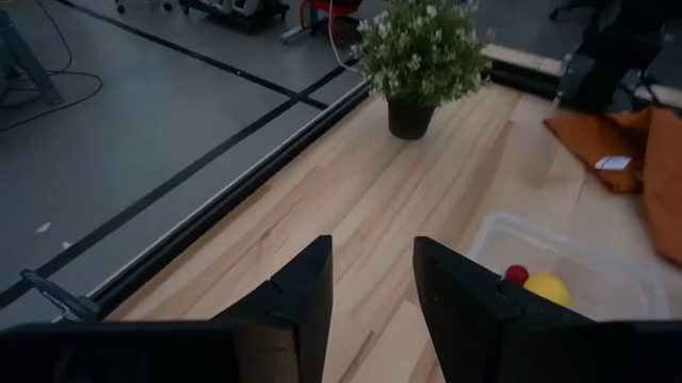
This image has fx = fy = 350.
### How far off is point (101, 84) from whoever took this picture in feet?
8.0 ft

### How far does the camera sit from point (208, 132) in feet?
6.7 ft

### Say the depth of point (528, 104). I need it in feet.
2.2 ft

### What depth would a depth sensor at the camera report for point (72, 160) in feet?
6.2 ft

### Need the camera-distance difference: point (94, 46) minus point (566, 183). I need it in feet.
7.7 ft

